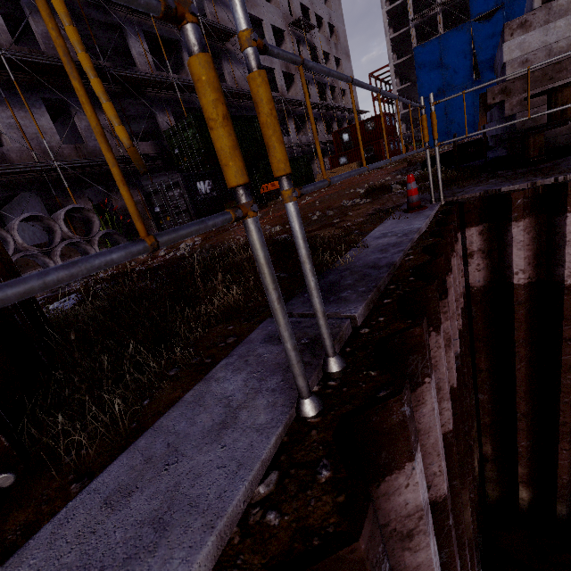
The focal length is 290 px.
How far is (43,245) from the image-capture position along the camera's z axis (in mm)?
12766

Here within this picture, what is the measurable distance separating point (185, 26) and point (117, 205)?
660 inches

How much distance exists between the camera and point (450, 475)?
2.32 m

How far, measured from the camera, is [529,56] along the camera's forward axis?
5039mm

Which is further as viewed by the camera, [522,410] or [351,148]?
[351,148]

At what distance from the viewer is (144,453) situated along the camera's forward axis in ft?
3.68

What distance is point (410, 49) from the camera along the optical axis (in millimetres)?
58469

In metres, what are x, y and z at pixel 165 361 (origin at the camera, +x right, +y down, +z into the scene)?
(-0.75, 0.47, 1.78)

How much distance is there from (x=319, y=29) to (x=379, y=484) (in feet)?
171

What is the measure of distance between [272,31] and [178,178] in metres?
28.8

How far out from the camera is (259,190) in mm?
18141

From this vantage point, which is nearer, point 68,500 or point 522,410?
point 68,500

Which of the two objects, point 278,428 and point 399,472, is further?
point 399,472

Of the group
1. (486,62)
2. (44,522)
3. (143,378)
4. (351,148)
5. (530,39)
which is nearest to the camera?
(44,522)

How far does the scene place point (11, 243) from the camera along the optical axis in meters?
8.55

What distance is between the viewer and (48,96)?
1317cm

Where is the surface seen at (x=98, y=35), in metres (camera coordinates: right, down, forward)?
(-11.26, -15.08, 17.20)

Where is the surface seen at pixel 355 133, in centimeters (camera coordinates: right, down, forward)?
(791, -1718, 3225)

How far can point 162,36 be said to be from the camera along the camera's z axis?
18.2 metres

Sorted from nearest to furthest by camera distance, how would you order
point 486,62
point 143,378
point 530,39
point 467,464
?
point 143,378
point 467,464
point 530,39
point 486,62

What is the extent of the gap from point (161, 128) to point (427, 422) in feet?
70.0

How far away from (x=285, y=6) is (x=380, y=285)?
133 ft

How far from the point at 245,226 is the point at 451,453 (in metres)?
2.50
